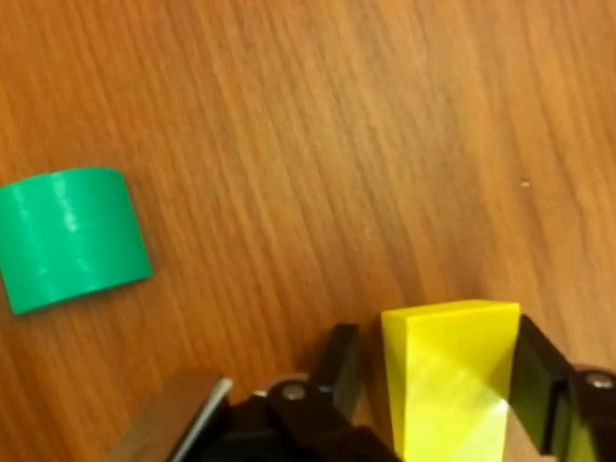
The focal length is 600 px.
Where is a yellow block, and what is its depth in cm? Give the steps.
Location: (448, 339)
Edge pixels: (388, 391), (507, 393)
Size in the image = sqrt((507 - 388)**2 + (393 - 391)**2) = 119 px
True size ~ 3.2 cm
Depth = focal length * true size / size in the image = 600 * 3.2 / 119 = 16.1 cm
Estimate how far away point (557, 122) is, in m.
0.18
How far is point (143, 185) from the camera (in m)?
0.16
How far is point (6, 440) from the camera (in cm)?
15.6
